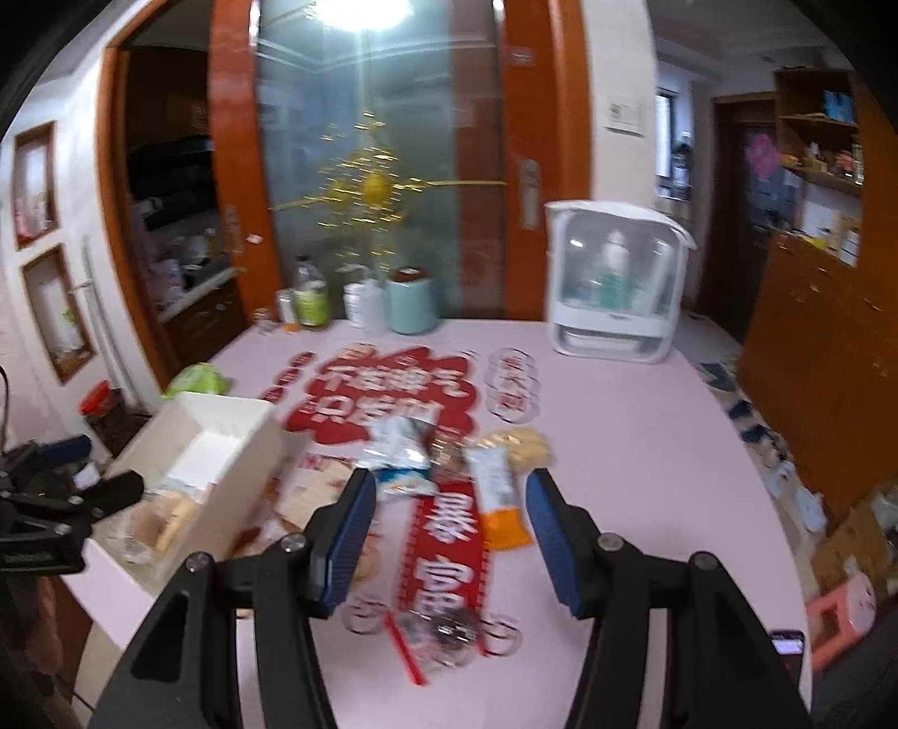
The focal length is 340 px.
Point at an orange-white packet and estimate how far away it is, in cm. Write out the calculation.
Position in the image: (503, 527)
Opposite edges: (477, 501), (515, 492)
Size in the image = √((515 - 477)² + (501 - 492)²) = 39 px
True size ≈ 4.3 cm
Depth = focal length × true size / size in the image = 340 × 4.3 / 39 = 37.5 cm
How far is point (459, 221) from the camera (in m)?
0.729
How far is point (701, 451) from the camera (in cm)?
42.0
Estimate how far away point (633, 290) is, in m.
0.559
